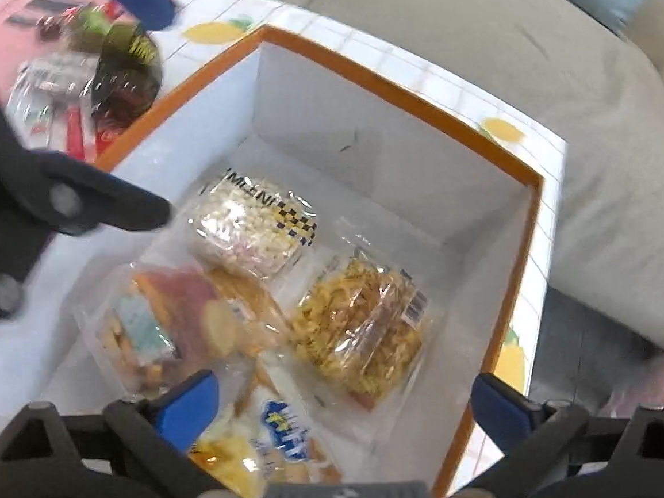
> Cropping in from just one edge, from which edge, bottom or top, would the yellow noodle snack survive longer than the puffed-grain pack near (250, 227)?
A. bottom
B. top
B
> If the robot must leave behind whichever item appears nearer the top of the photo, which of the puffed-grain pack near (250, 227) or the yellow noodle snack does it take?
A. the puffed-grain pack
B. the yellow noodle snack
B
> Would pulling the orange-red pack near (175, 319) to the left bring it closer to the centre of the photo?
A. no
B. yes
A
> If a box is put right beside the yellow noodle snack on its left-hand side in the picture, is it horizontally closer to the puffed-grain pack near (250, 227) than the yellow noodle snack is?
A. no
B. yes
B
> If motion from the yellow noodle snack's position to the orange-red pack near (175, 319)'s position continued one more equal step, would it end up to the left or right of the orange-red pack near (175, 319)?
A. left
B. right
A
